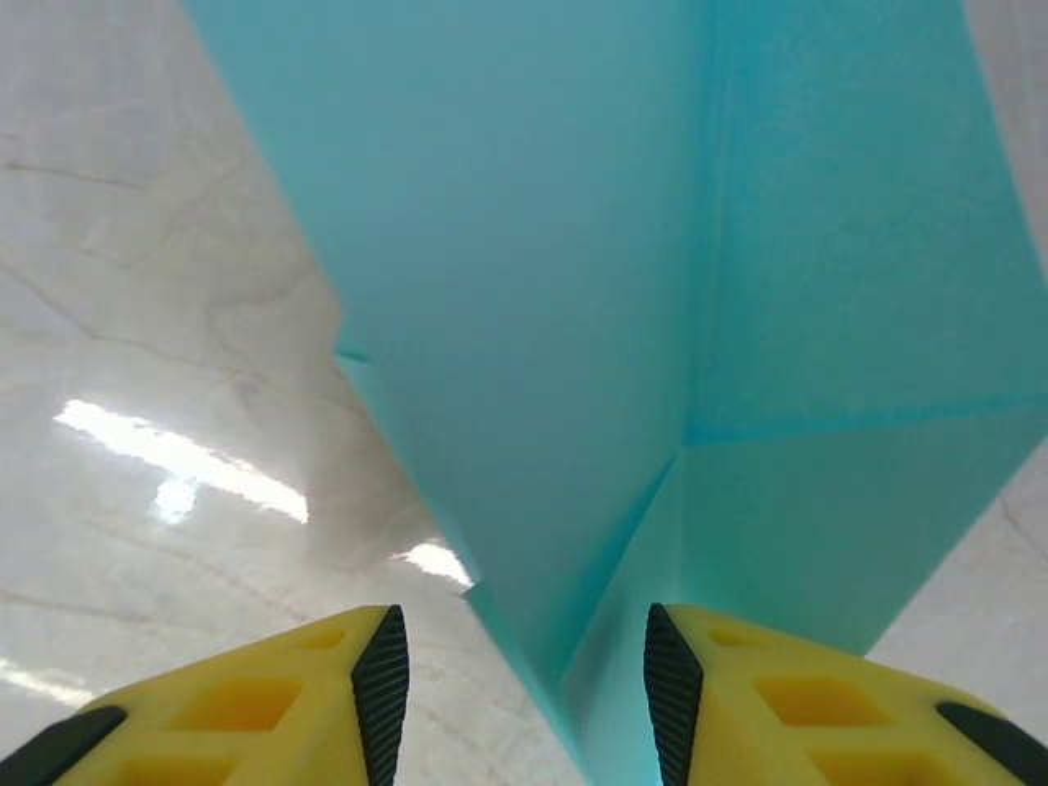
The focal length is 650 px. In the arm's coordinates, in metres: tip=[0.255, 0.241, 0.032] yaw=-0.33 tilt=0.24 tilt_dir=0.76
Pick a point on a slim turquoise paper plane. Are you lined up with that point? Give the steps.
Slim turquoise paper plane: at (682, 269)
Where the gripper would land: (511, 560)
Error right in the picture ≈ 0.029 m
Error up in the picture ≈ 0.050 m
Picture right, in the arm's axes = (cos(yaw), sin(yaw)) = (cos(-0.33), sin(-0.33)) = (0.946, -0.324)
Picture up, in the arm's axes = (-sin(yaw), cos(yaw)) = (0.324, 0.946)
Move = error right × picture right + error up × picture up = 0.029 × (0.946, -0.324) + 0.050 × (0.324, 0.946) = (0.044, 0.038) m
Target = tip + move = (0.255, 0.241) + (0.044, 0.038) = (0.299, 0.279) m
Length of the move = √(0.044² + 0.038²) = 0.058 m
Lined up (within 0.02 m)? 0.058 ≥ 0.02, so no
